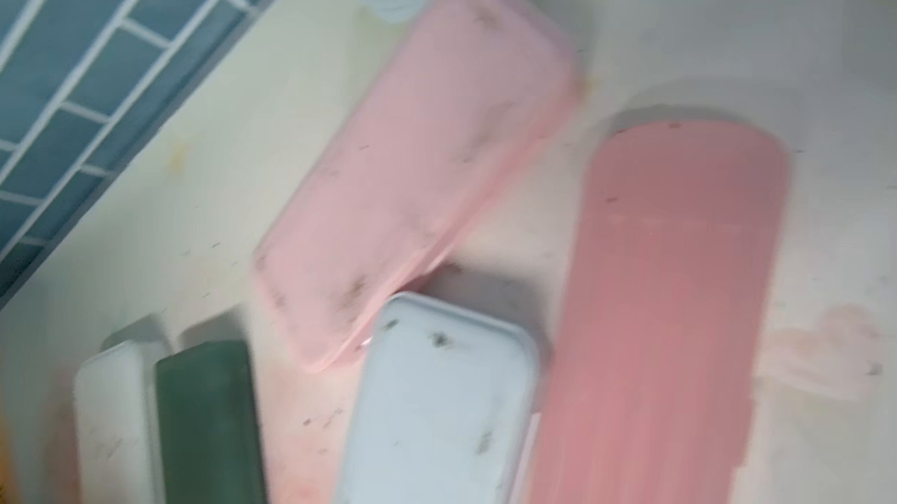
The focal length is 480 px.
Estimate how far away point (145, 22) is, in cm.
35.3
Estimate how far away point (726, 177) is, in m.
0.192
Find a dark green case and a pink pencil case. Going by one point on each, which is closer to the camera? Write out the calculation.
Dark green case: pixel (204, 388), depth ≈ 30.6 cm
Pink pencil case: pixel (474, 92), depth ≈ 22.4 cm
Depths: 22.4 < 30.6
Answer: pink pencil case
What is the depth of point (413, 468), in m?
0.224
